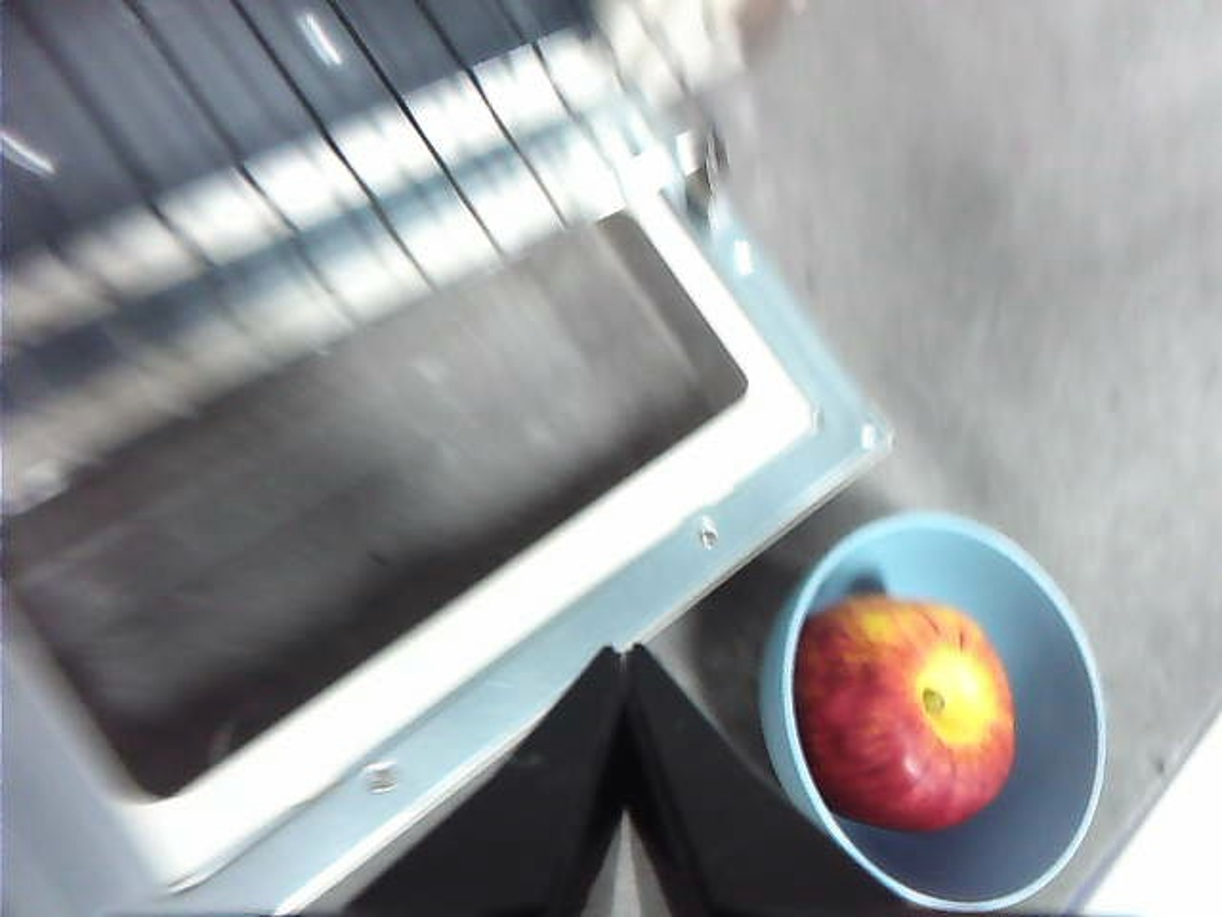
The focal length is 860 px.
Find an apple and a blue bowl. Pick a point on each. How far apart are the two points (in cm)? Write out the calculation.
Apple: at (902, 688), depth ≈ 26.3 cm
Blue bowl: at (990, 860), depth ≈ 28.5 cm
Gap in the image plane ≈ 7.1 cm
Depth gap = 28.5 - 26.3 = 2.2 cm
Total distance = √(gap in the image plane² + depth gap²) = √(7.1² + 2.2²) = 7.4 cm
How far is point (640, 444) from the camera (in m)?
0.333
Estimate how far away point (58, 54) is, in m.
0.269
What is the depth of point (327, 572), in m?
0.284
